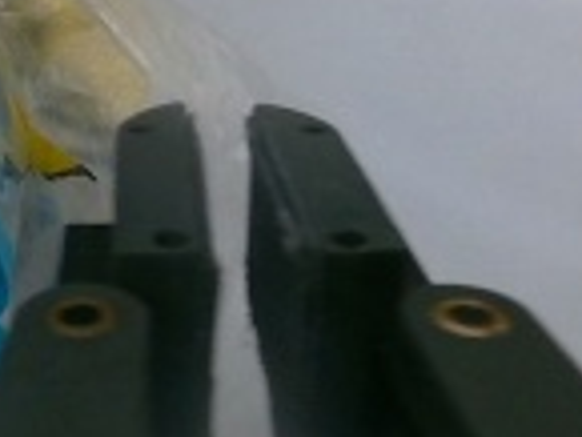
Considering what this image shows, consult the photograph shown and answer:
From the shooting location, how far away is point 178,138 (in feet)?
0.336

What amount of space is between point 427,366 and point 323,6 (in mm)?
264

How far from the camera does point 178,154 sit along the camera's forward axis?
0.096 metres

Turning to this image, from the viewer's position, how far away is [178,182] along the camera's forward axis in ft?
0.298

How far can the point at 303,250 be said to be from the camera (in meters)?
0.081

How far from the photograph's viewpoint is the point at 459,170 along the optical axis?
27.4 centimetres

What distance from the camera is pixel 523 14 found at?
310mm

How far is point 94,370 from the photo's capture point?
6.3 centimetres

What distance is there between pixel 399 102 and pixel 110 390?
0.238 m

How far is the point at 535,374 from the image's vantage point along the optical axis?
0.067 metres

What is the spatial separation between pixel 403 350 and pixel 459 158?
0.688 feet

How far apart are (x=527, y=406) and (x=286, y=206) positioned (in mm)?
32

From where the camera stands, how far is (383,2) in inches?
12.46

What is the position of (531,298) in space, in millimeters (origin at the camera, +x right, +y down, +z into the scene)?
(62, 20, 250)

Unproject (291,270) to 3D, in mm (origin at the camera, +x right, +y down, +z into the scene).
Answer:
(0, 5, 83)

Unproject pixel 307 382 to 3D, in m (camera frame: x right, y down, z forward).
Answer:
(0.001, 0.015, 0.083)
